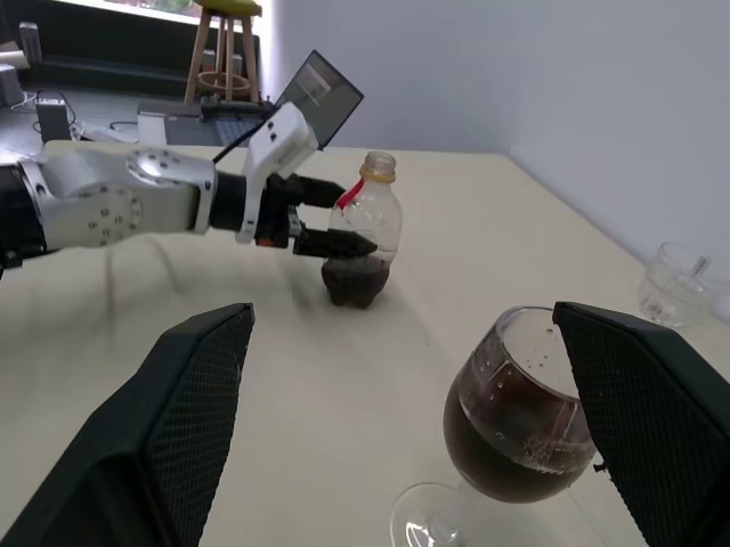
**open gripper how much for the dark drink @ (356, 279)?**
5.8 centimeters

